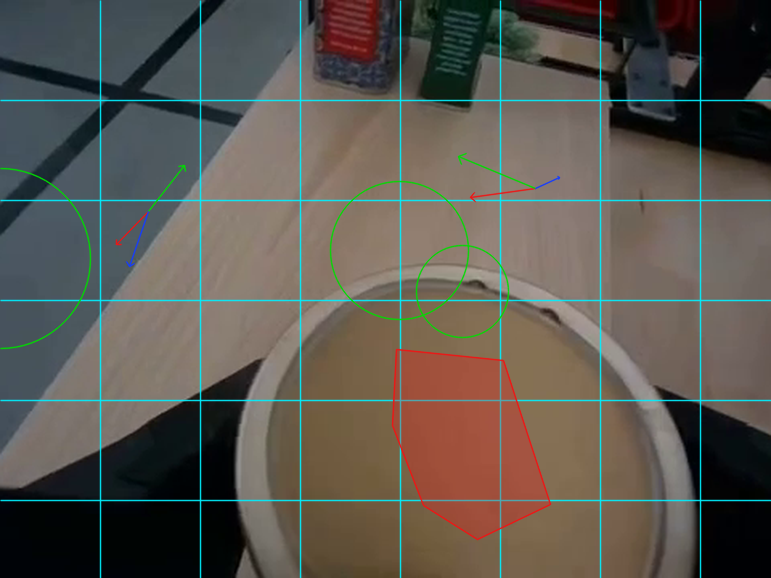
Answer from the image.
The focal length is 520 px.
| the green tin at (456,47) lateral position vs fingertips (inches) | right by 1.1 |
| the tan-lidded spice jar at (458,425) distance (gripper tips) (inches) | 1.1 |
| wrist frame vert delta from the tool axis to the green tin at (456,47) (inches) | up by 3.3 |
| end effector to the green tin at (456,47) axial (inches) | 8.2 |
